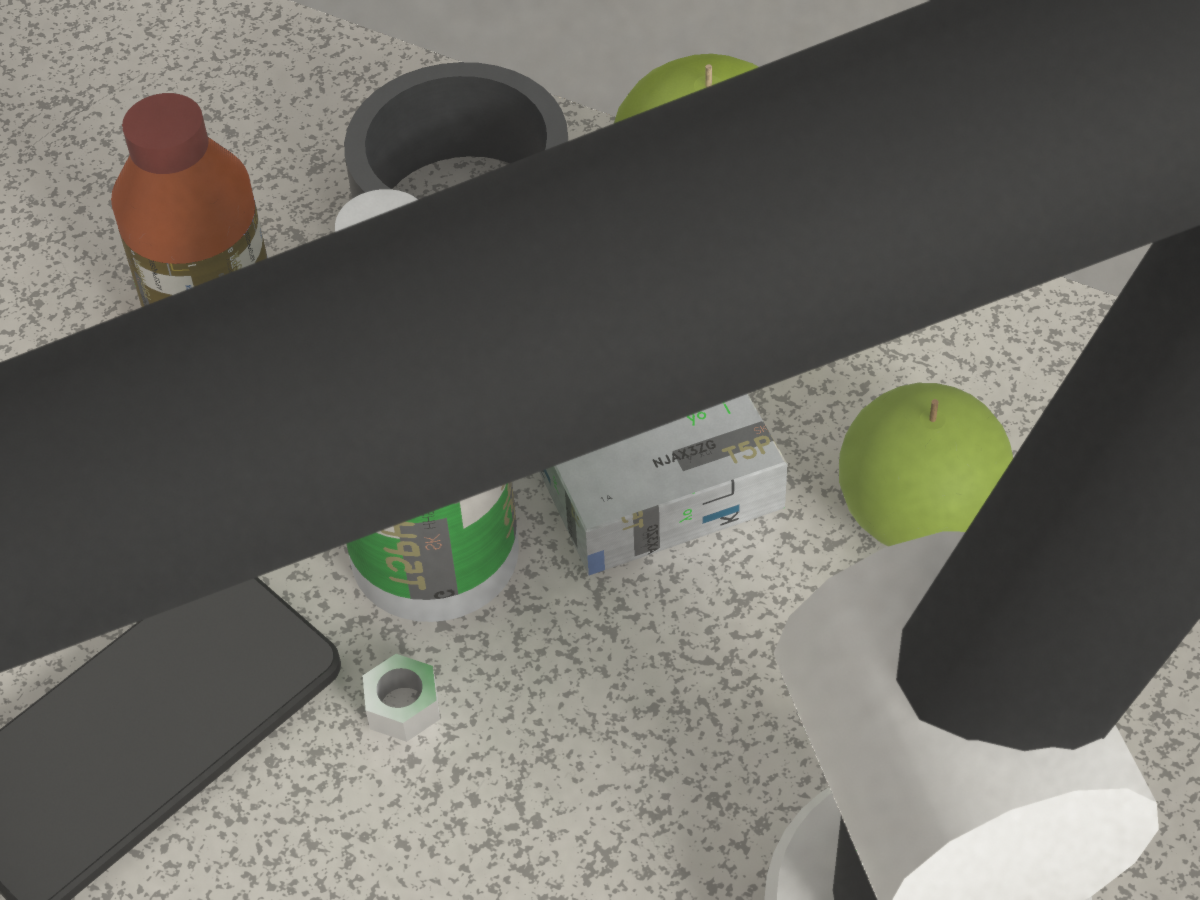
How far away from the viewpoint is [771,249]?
427mm

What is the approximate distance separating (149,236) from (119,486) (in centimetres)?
41.5

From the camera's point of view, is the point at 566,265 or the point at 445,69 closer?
the point at 566,265

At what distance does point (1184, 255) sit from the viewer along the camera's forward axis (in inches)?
19.42

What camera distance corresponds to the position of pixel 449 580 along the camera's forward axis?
0.81 m

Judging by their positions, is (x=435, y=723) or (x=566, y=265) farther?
(x=435, y=723)

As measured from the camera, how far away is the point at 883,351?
35.59 inches

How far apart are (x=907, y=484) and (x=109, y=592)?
1.337 ft

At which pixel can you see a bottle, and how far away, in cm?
(181,201), 83.3 cm

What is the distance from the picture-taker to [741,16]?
194.7cm

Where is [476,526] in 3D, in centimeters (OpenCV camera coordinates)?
(-4.4, 2.8, 79.5)

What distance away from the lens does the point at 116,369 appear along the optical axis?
1.461 ft

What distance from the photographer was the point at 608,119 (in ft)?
3.25

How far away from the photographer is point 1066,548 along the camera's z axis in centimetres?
54.2

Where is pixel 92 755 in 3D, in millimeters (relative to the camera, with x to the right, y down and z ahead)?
(-182, 109, 791)

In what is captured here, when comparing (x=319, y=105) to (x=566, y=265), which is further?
(x=319, y=105)

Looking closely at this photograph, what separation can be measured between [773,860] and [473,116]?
1.247ft

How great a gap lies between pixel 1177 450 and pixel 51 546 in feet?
0.83
